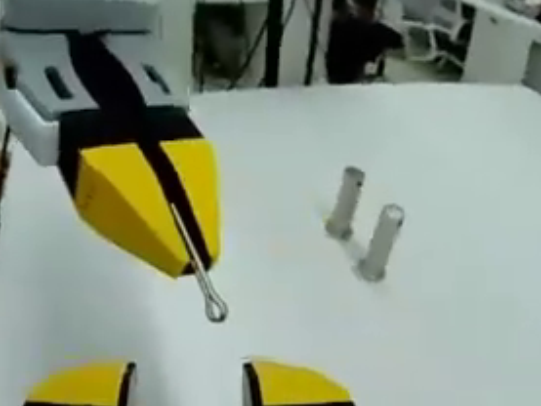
Query: I need to know which of pixel x=51, y=104 and pixel x=471, y=178 is farther from the camera.
Result: Pixel x=471, y=178
Query: Which is nearest the camera out of pixel x=473, y=40 and pixel x=161, y=151?
Result: Pixel x=161, y=151
Query: Please verify whether the lens is less than 41 centimetres from pixel x=270, y=28.
Result: No
Query: what depth is pixel x=63, y=149 at
Result: 12.8 centimetres
Query: At what distance from the camera does pixel x=348, y=321 appear?
Result: 30.4 centimetres
Query: How far would I have to move to get from pixel x=63, y=149 to pixel x=348, y=321 in a straight line?
Result: 24.4 centimetres
Query: What distance separates pixel x=270, y=28 from pixel x=161, y=151?
Result: 79.2 centimetres
